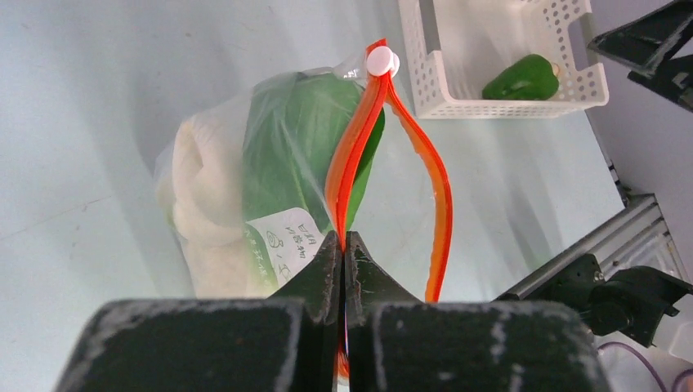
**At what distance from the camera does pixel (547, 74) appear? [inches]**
18.8

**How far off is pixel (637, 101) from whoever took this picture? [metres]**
0.599

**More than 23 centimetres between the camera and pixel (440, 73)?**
Yes.

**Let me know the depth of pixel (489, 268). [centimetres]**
49.5

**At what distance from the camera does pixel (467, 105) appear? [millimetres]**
433

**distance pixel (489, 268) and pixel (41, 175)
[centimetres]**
52.9

